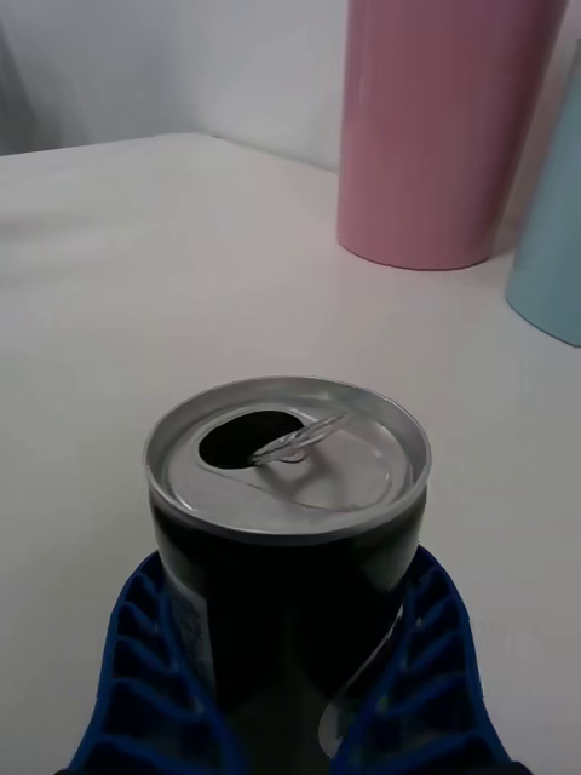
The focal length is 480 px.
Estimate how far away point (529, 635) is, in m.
0.166
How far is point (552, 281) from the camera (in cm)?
31.3
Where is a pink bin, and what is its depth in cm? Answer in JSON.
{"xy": [435, 122], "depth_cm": 34.0}
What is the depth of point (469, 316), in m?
0.349
